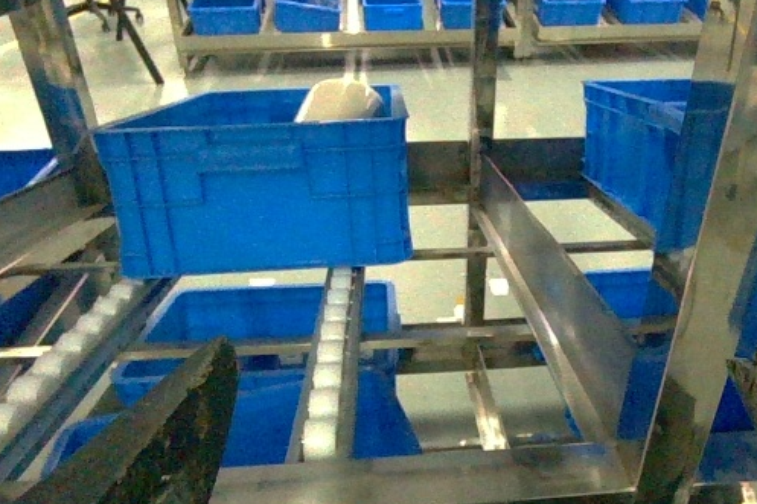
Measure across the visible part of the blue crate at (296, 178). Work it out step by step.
Real size ~ 30.2 cm
Opposite edges: (110, 189), (406, 172)
Size in pixels = sqrt((406 - 110)**2 + (189 - 172)**2) = 296 px
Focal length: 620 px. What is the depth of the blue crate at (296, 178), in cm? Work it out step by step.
Distance = focal length * real size / size in pixels = 620 * 30.2 / 296 = 63.3 cm
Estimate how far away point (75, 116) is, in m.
0.933
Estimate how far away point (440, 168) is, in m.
1.072
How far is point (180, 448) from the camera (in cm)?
8.0
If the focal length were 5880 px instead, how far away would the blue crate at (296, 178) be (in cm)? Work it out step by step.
Distance = focal length * real size / size in pixels = 5880 * 30.2 / 296 = 599.9 cm
